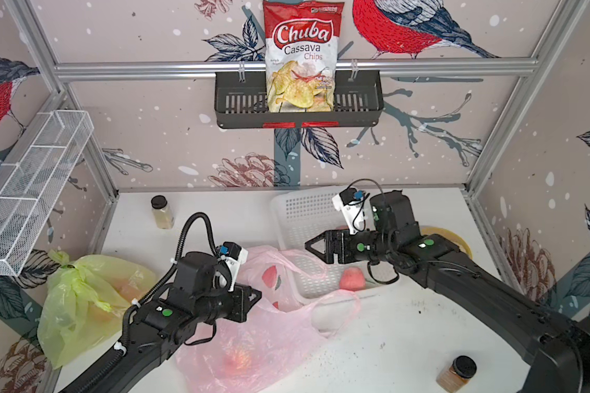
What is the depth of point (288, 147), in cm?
118.4
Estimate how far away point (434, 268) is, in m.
0.581
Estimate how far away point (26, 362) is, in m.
0.856
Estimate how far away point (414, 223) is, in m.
0.653
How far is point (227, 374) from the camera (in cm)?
81.4
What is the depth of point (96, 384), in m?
0.467
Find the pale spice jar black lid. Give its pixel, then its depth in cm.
(159, 202), 106.8 cm
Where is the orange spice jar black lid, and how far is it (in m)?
(465, 367), 0.757 m
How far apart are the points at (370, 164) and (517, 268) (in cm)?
51.3
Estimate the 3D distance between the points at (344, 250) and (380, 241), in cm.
6.9
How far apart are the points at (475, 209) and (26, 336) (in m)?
1.301
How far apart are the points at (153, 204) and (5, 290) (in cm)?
40.0
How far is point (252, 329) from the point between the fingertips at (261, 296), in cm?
8.1
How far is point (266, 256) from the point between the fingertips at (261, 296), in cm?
10.2
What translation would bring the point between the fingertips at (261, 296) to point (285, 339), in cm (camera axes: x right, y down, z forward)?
5.3, 9.7, 1.8
